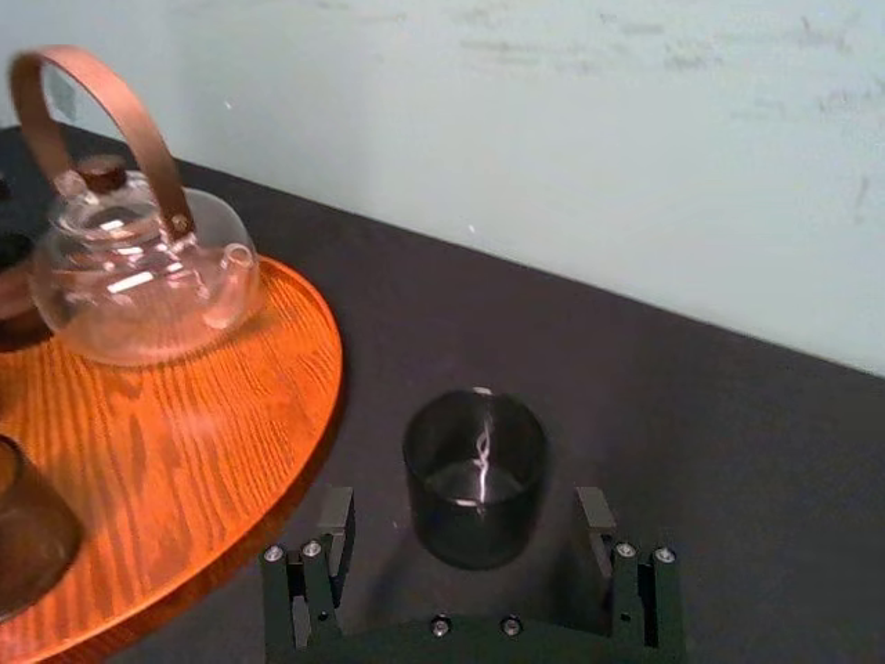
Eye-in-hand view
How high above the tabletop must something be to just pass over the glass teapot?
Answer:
17.7 centimeters
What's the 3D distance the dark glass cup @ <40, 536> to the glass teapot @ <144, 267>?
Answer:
15.9 centimeters
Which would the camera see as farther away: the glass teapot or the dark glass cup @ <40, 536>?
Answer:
The glass teapot
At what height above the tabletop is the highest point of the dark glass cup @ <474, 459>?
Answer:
5.7 centimeters
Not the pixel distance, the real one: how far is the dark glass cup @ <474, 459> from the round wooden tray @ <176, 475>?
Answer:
16.5 centimeters
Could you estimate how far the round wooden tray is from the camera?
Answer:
29.8 centimeters
